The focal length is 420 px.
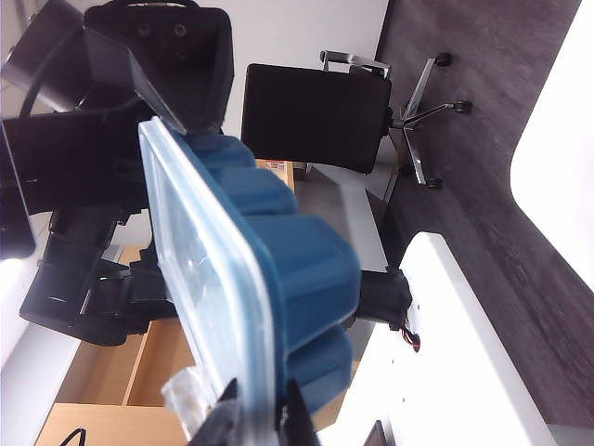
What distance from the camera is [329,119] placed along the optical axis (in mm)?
1847

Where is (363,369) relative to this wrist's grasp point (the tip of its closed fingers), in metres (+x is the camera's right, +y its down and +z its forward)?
(0.098, 0.179, 0.523)

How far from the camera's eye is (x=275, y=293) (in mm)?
85

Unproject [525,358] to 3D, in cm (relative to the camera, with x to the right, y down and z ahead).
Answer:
(72.9, 44.5, 138.5)

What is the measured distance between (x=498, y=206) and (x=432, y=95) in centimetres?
85.9

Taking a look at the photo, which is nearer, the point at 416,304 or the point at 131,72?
the point at 131,72

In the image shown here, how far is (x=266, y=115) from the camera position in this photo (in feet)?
5.970

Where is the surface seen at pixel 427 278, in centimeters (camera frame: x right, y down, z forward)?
(13.3, 6.0, 45.0)

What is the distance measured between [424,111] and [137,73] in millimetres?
2134

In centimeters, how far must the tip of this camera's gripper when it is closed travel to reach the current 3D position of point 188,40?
15.9

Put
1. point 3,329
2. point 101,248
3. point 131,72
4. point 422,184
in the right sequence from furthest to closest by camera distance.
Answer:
1. point 3,329
2. point 422,184
3. point 101,248
4. point 131,72

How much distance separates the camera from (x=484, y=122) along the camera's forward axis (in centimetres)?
171.7

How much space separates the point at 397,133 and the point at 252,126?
1.147 meters

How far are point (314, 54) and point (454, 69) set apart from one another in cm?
123.0

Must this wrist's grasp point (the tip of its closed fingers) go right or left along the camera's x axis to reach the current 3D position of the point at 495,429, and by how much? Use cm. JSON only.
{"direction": "right", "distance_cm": 15.4}

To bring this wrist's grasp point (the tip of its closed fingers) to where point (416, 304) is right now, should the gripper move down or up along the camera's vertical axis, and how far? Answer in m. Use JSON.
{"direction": "down", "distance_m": 0.055}

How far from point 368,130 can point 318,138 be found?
0.227m

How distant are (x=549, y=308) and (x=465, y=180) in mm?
692

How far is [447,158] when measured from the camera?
200.2cm

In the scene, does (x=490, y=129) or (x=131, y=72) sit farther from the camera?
(x=490, y=129)

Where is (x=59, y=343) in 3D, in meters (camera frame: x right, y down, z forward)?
(-1.785, 0.895, 3.122)

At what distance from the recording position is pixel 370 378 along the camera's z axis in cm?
58.5

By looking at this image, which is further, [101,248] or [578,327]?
[578,327]

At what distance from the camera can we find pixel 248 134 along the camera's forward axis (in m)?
1.843

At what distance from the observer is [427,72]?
213.2cm

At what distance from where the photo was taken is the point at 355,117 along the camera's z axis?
1.856 meters

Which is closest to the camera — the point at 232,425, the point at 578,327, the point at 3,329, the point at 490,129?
the point at 232,425
